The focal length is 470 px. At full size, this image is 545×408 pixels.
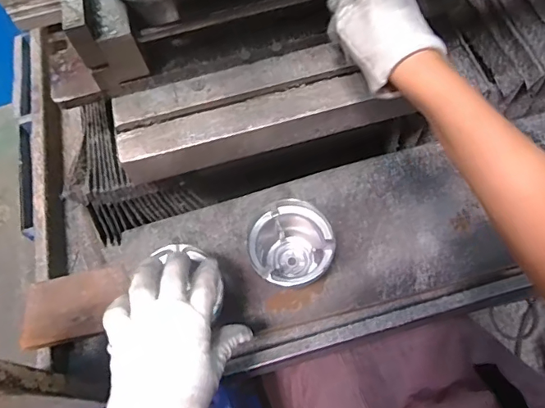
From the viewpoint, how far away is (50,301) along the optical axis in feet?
1.864

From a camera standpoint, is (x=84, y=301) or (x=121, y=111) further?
(x=84, y=301)

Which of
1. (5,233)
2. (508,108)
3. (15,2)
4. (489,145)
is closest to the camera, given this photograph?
(489,145)

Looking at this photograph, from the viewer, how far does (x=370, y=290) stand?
537 mm

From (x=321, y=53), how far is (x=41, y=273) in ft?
1.525

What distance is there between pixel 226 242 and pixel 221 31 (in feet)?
0.806

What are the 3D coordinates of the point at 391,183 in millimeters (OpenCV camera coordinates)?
(152, -26, 589)

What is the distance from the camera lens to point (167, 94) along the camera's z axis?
47.4 cm

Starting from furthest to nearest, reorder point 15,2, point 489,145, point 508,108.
point 508,108 → point 15,2 → point 489,145

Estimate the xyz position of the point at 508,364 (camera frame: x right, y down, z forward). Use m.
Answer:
(0.337, 0.229, 0.670)

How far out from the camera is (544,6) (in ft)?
1.957

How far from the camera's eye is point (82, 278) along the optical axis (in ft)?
1.897

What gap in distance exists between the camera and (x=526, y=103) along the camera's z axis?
601 millimetres

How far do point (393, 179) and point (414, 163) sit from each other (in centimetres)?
3.5

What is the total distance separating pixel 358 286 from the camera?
1.770 feet

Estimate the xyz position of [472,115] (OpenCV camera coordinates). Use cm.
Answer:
(14.5, -6.4, 33.3)

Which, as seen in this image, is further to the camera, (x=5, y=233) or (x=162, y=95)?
(x=5, y=233)

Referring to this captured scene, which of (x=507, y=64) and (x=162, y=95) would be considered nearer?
(x=162, y=95)

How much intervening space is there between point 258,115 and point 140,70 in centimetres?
12.5

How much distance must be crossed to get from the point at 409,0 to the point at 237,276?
1.145ft

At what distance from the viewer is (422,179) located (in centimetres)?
58.6

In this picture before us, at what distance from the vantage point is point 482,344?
0.708m

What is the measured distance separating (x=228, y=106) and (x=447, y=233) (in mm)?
298
